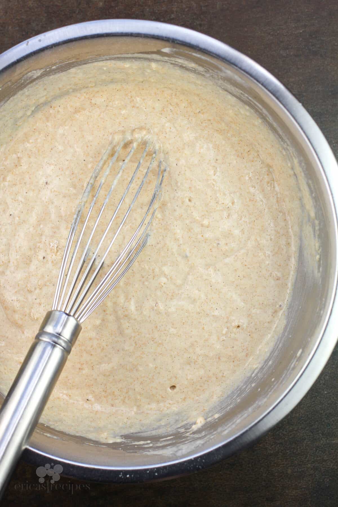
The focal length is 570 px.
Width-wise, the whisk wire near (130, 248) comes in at 0.045 metres.
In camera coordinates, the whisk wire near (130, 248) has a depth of 0.356 metres.
